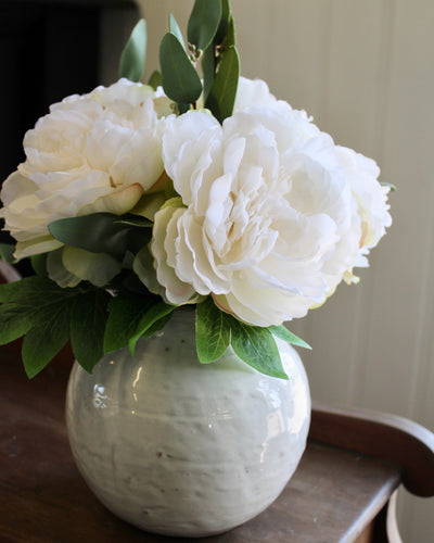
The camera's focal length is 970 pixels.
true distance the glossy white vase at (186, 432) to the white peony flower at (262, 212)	17 centimetres
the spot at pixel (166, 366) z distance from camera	69 centimetres
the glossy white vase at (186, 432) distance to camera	68 centimetres
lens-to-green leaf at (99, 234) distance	66 centimetres
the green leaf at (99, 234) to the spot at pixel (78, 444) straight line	17 centimetres
